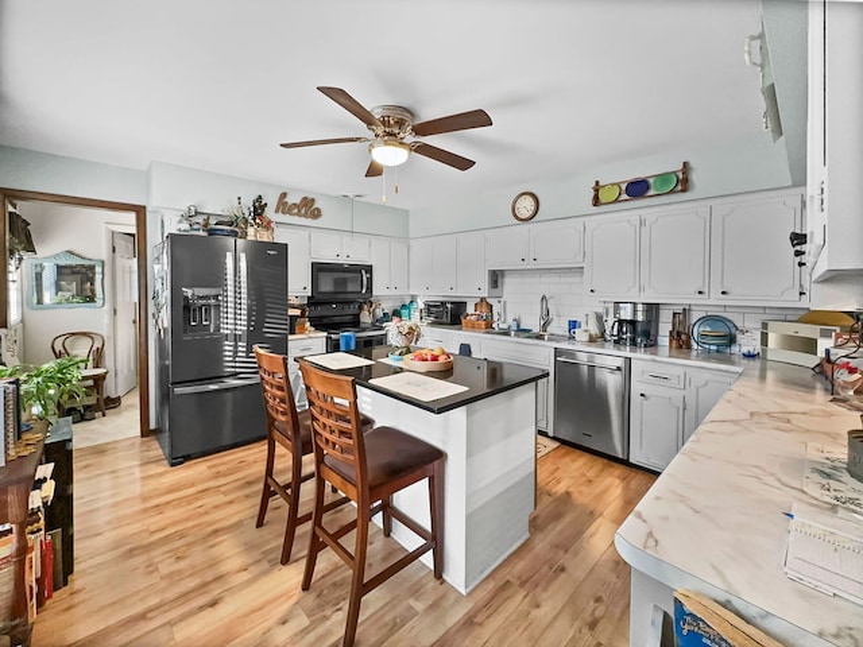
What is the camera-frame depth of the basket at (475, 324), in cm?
460.2
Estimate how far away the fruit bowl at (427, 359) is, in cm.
227.3
